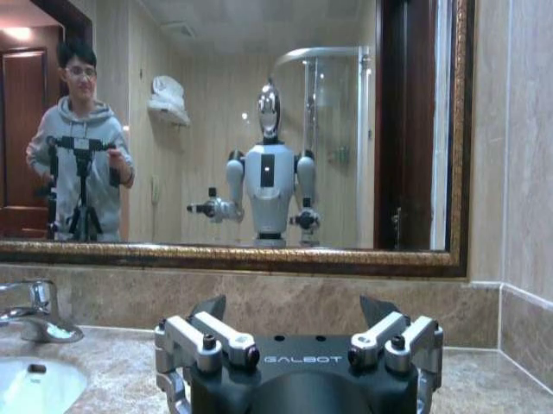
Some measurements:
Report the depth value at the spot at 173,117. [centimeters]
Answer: 227.8cm
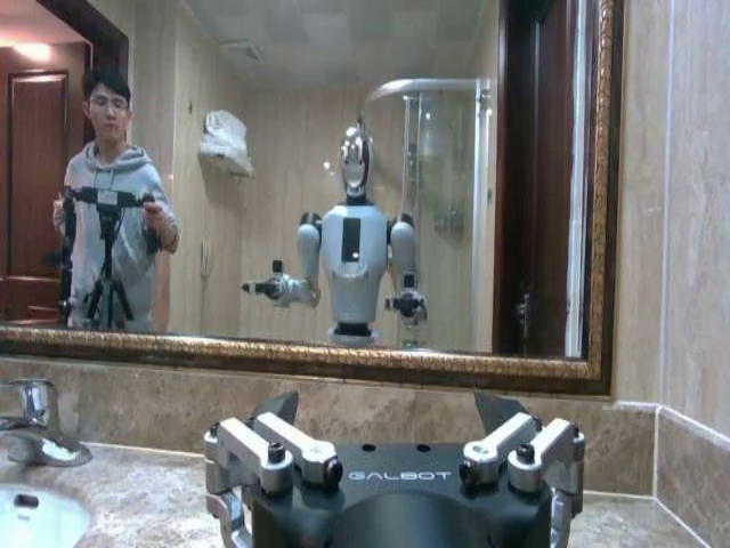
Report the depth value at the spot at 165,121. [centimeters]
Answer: 192.4cm
